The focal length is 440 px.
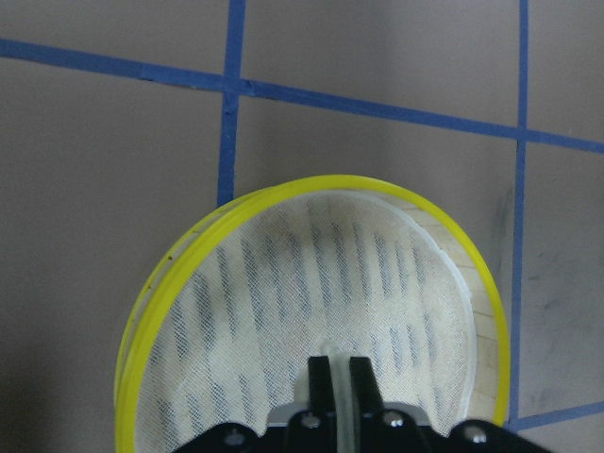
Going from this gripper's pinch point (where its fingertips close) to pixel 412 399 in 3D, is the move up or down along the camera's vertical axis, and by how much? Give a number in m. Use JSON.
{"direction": "down", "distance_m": 0.055}

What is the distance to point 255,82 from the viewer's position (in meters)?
0.265

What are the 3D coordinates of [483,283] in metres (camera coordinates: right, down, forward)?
(0.115, 0.037, 0.283)

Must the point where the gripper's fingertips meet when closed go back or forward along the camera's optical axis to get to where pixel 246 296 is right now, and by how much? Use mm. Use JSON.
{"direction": "forward", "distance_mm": 83}

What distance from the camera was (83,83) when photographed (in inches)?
8.94

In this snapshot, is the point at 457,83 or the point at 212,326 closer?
the point at 212,326

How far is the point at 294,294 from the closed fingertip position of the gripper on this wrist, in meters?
0.099

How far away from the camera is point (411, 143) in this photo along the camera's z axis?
0.311m

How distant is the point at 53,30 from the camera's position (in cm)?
22.2

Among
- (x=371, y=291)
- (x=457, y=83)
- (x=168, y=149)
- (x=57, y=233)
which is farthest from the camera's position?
(x=457, y=83)

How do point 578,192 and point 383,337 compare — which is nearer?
point 383,337

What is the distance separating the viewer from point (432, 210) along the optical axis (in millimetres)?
258

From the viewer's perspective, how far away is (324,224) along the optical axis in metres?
0.257

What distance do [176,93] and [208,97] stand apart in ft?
0.057

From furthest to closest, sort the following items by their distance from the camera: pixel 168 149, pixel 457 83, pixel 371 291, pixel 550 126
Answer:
pixel 550 126
pixel 457 83
pixel 371 291
pixel 168 149

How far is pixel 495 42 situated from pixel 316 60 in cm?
16.1

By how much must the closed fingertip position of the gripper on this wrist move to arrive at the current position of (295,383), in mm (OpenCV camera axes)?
(-17, 27, 77)

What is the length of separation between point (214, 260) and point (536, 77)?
1.009 ft

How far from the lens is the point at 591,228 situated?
39.0 centimetres

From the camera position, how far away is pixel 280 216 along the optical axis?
0.244 m

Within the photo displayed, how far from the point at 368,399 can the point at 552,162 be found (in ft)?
1.070

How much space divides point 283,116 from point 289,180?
0.132 feet

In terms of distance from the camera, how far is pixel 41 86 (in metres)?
0.220

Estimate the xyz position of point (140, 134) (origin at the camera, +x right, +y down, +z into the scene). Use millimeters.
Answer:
(-91, -50, 238)

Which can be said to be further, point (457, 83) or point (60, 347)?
point (457, 83)

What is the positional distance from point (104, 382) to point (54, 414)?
2.7 centimetres

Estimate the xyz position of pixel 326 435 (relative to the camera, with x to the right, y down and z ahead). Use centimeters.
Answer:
(0.5, 5.2, 10.8)
